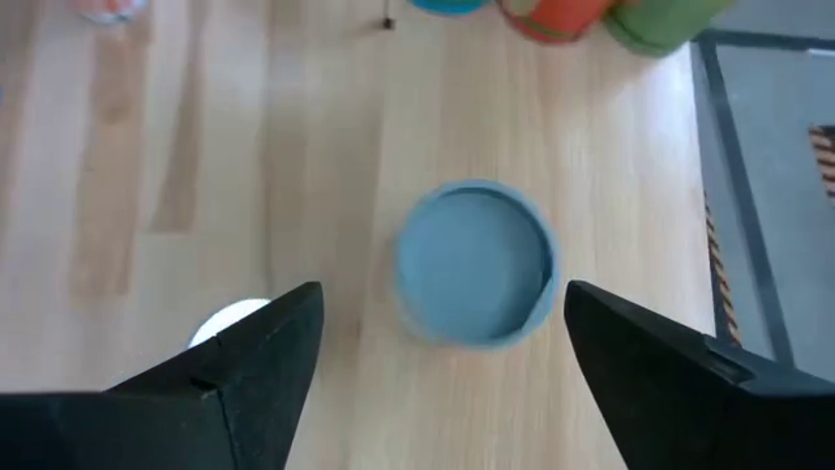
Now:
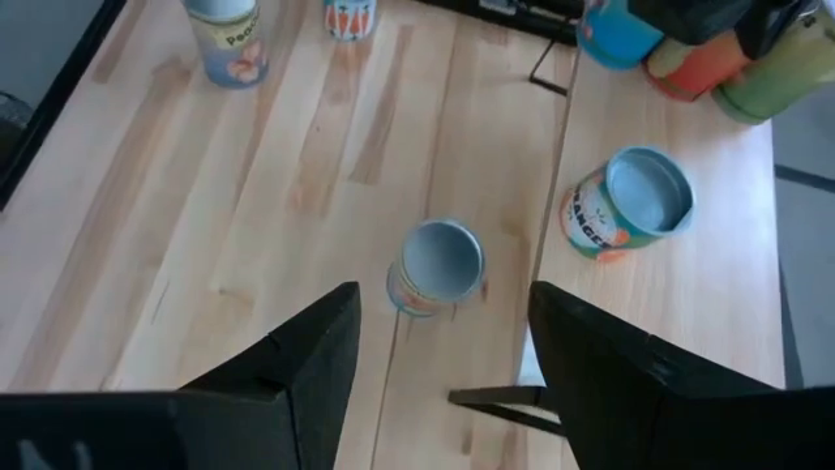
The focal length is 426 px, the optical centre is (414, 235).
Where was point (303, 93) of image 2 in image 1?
[61, 118]
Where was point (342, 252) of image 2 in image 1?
[160, 334]
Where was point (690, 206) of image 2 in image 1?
[552, 268]
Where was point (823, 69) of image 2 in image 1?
out of view
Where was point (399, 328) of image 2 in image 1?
hidden
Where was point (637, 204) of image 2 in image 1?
[464, 286]
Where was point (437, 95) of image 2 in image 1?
[259, 77]
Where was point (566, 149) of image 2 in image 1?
[387, 168]
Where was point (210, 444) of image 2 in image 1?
on the gripper
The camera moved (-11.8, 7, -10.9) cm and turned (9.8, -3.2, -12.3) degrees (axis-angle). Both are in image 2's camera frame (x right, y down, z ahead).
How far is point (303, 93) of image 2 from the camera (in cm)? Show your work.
In image 1: (61, 118)
Lens distortion: small
With the camera's turn undone = (61, 118) rotated by (-9.8, 3.2, 12.3) degrees = (136, 133)
Shift in x = 136 - 303 = -167 px
Pixels from centre = 136 - 414 = -278 px
Depth = (focal length × move right - pixels from centre × move ahead) / shift = (426 × (-11.8) - (-278) × (-10.9)) / (-167) = (-5026.8 - 3030.2) / (-167) = -8057 / (-167) = 48.2 cm
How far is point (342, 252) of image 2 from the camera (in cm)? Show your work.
In image 1: (160, 334)
Lens distortion: small
With the camera's turn undone = (160, 334) rotated by (-9.8, 3.2, 12.3) degrees = (158, 353)
Shift in x = 158 - 342 = -184 px
Pixels from centre = 158 - 414 = -256 px
Depth = (focal length × move right - pixels from centre × move ahead) / shift = (426 × (-11.8) - (-256) × (-10.9)) / (-184) = (-5026.8 - 2790.4) / (-184) = -7817.2 / (-184) = 42.5 cm
